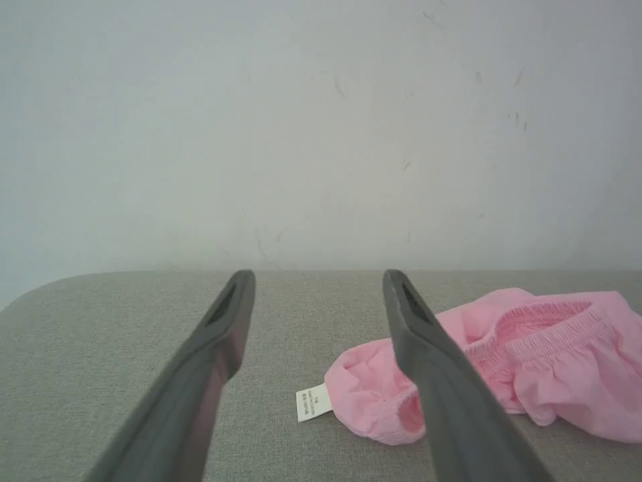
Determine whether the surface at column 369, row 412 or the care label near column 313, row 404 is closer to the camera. The surface at column 369, row 412
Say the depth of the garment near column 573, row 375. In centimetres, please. 21.3cm
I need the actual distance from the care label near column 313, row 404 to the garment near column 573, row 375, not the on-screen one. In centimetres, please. 18.4cm
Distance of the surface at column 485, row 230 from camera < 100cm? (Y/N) Y
